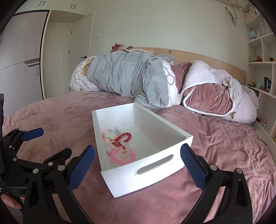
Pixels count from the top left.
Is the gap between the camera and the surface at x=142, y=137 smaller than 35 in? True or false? True
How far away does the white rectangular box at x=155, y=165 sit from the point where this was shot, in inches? 7.3 in
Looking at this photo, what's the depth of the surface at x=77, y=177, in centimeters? 6.9 cm
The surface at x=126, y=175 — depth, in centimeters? 15.0 cm
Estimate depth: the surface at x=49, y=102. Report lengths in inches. 23.4 in
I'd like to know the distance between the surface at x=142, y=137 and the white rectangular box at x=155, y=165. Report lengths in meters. 0.191 m
